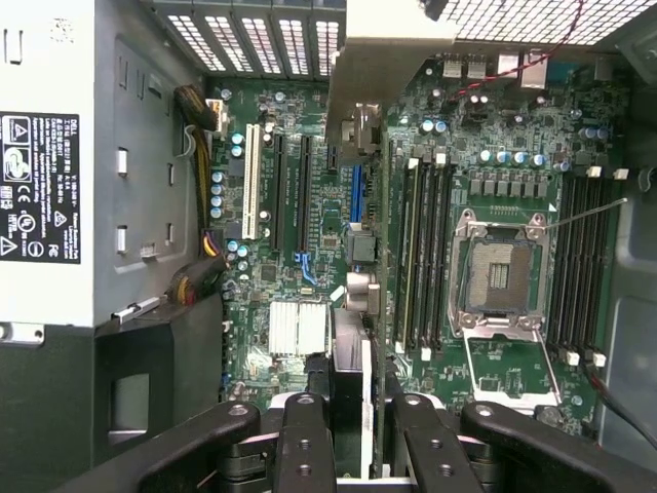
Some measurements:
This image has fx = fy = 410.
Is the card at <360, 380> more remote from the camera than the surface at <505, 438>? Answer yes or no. yes
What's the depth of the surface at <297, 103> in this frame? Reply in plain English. It's about 310 millimetres away.
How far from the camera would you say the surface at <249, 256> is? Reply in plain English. Roughly 319 millimetres.
